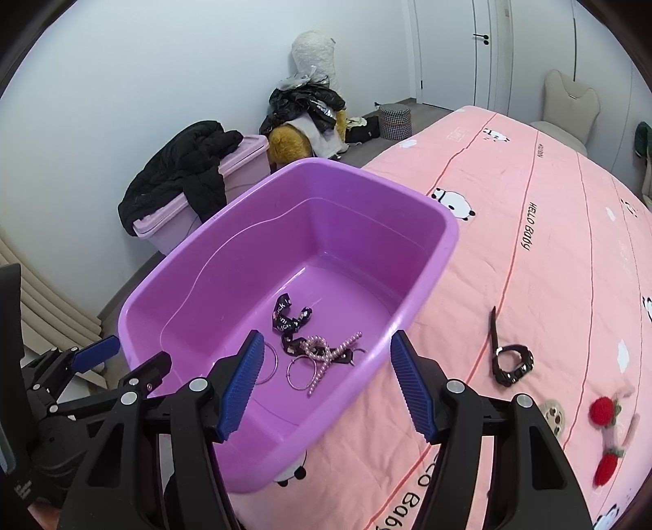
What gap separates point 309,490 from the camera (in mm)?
250

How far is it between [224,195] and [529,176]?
1106 millimetres

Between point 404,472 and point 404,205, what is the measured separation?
0.357 metres

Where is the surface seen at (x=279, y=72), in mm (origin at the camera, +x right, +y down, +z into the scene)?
(-310, -1333, 1201)

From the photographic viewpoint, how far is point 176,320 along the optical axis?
0.294 meters

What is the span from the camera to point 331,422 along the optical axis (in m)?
0.155

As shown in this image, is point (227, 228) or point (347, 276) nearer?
point (227, 228)

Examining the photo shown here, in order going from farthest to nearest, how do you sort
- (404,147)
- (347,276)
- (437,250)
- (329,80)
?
(329,80) → (404,147) → (347,276) → (437,250)

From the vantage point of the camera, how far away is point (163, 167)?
2.985 ft

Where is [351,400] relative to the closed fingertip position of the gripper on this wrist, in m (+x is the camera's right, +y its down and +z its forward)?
(0.016, 0.051, 0.034)

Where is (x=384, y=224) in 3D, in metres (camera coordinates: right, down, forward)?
(0.078, -0.074, 0.335)

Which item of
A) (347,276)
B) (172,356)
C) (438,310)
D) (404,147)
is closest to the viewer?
(172,356)

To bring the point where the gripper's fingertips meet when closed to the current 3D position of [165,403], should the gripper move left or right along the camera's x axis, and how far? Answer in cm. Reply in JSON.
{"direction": "left", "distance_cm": 6.0}

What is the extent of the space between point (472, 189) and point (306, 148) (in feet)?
3.640

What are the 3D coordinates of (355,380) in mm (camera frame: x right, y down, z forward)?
(20, 73, 168)

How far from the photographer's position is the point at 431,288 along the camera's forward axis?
0.683ft

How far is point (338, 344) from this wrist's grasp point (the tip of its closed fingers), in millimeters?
251

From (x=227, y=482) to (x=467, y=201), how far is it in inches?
25.88

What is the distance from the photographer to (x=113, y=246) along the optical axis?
1042mm

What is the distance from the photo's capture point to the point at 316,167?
0.343 m

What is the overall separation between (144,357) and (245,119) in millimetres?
1544

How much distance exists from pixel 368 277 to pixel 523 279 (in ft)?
1.043

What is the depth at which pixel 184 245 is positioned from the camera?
26.9 centimetres

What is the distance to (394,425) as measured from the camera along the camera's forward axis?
0.972 ft

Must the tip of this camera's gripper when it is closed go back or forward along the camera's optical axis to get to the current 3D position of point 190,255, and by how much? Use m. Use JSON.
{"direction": "forward", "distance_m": 0.149}

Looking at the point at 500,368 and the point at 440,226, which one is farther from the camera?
the point at 500,368

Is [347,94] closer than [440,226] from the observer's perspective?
No
